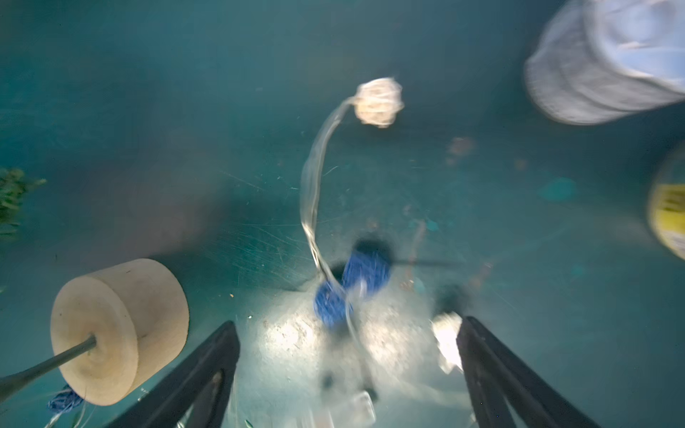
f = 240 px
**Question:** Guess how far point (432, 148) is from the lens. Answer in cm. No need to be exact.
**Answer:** 18

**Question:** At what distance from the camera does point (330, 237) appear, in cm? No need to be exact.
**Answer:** 20

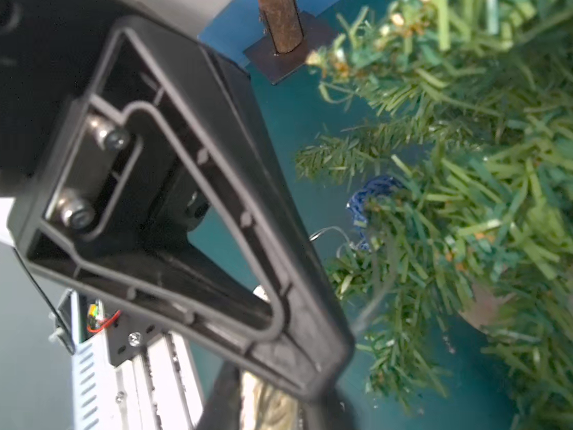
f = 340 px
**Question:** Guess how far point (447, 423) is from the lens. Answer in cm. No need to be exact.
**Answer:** 27

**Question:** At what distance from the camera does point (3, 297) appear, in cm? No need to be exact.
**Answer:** 50

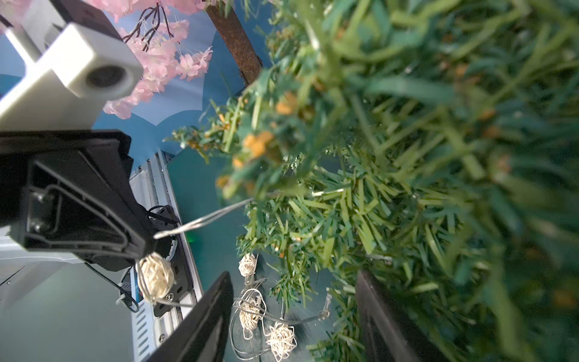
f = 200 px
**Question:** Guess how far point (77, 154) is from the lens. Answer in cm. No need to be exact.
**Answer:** 13

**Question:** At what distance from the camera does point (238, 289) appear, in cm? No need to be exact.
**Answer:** 32

